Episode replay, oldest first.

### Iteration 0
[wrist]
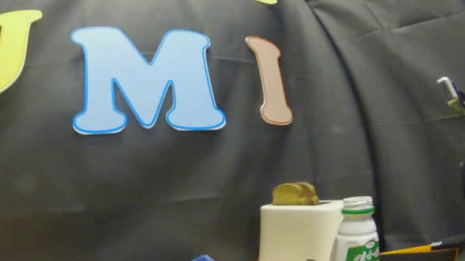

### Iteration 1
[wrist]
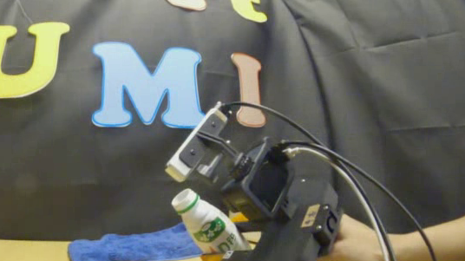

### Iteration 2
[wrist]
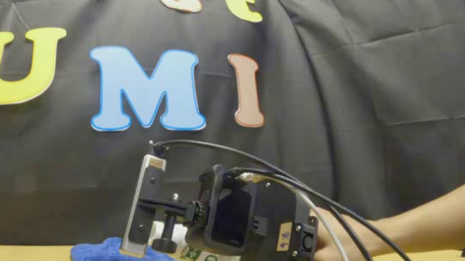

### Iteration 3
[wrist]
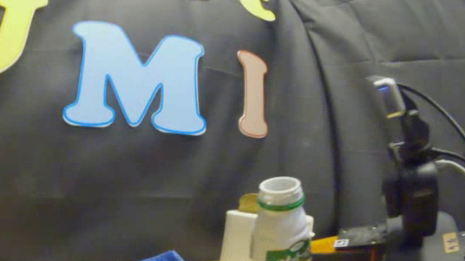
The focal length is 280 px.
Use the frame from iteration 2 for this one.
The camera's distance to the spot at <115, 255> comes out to 51 centimetres.
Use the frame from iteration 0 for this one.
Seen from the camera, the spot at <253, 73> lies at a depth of 82 centimetres.
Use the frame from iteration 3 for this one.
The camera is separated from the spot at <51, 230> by 48 centimetres.
